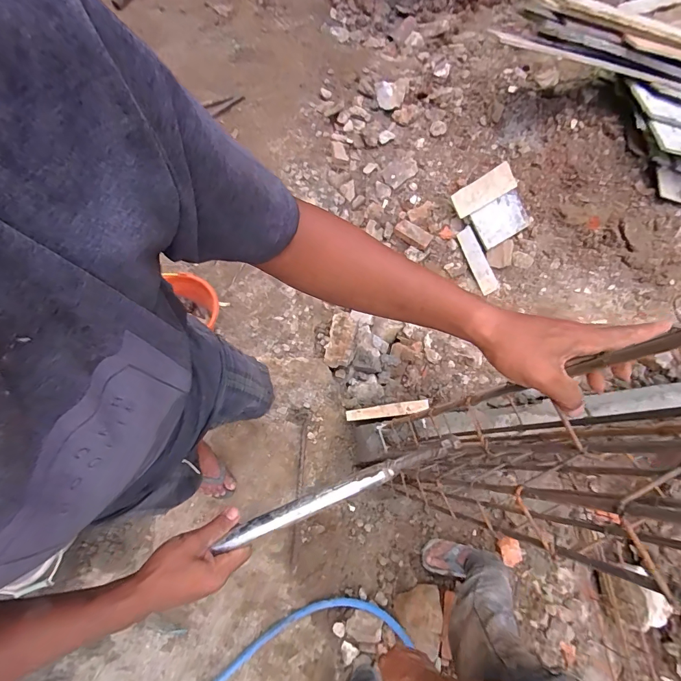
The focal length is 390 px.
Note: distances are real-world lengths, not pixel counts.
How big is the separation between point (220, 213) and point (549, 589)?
5.619 feet

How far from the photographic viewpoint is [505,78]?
1.780m

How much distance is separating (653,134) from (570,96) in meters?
0.386

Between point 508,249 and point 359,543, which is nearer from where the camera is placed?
point 359,543

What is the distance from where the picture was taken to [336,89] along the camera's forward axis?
1.868m

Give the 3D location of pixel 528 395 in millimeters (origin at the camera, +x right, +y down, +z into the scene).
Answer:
(702, 204, 1458)

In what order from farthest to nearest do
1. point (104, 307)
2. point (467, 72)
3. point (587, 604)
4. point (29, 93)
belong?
point (467, 72), point (587, 604), point (104, 307), point (29, 93)

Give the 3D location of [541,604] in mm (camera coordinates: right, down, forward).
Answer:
(709, 933, 1382)

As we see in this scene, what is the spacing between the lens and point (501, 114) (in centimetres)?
169.7

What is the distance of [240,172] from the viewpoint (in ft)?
1.078

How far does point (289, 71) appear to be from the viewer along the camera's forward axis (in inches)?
73.38

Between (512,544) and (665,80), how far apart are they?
5.709ft

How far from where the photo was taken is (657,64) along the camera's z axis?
135.8 centimetres

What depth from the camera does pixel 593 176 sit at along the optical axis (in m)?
1.556

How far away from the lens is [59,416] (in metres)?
0.258

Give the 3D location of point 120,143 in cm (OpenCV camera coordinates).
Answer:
(-12.7, -11.4, 22.6)

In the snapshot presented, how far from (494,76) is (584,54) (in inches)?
18.40

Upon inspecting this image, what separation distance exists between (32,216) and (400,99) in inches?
77.98

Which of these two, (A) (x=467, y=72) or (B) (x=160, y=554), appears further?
(A) (x=467, y=72)

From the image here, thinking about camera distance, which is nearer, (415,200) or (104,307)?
(104,307)

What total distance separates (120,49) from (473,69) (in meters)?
2.142

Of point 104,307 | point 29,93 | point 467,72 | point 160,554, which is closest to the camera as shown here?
point 29,93

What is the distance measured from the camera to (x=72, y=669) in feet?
3.528
